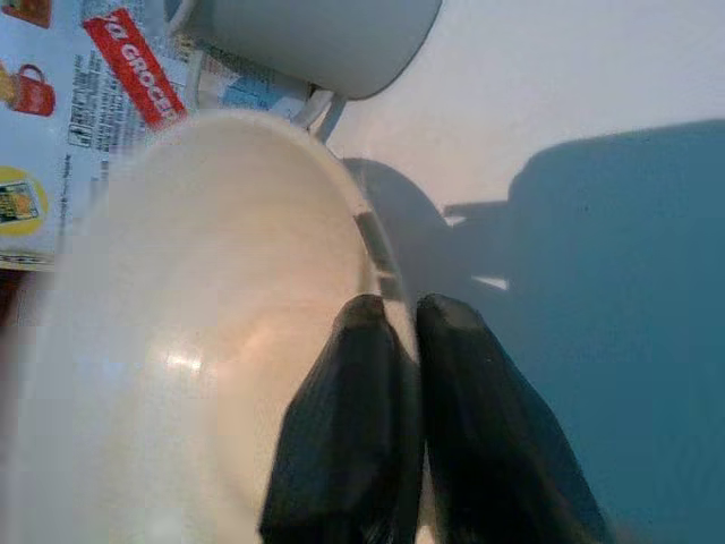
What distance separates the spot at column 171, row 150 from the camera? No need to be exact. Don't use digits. One hundred fifty-eight millimetres.
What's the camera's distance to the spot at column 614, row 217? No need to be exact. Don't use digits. One hundred five millimetres.
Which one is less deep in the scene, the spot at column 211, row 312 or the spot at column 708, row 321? The spot at column 708, row 321.
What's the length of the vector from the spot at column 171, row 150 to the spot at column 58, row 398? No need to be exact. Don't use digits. One hundred three millimetres.
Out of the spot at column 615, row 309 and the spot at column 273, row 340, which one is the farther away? The spot at column 273, row 340.
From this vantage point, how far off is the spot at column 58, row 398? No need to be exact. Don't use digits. One hundred seventy-three millimetres.
